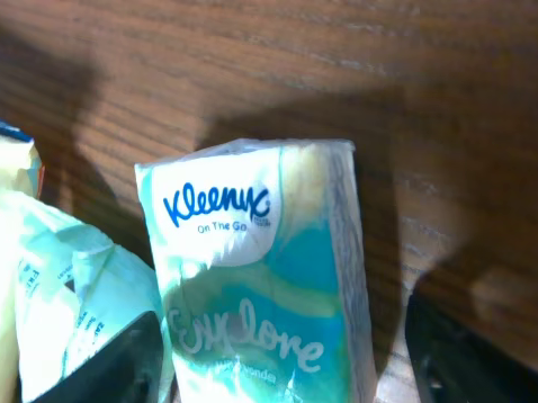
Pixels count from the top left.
* **the tissue pack at (265, 270) z distance from camera:** 78 mm
* **horizontal and vertical TCP correction for the tissue pack at (265, 270):** 1 mm left and 25 mm up
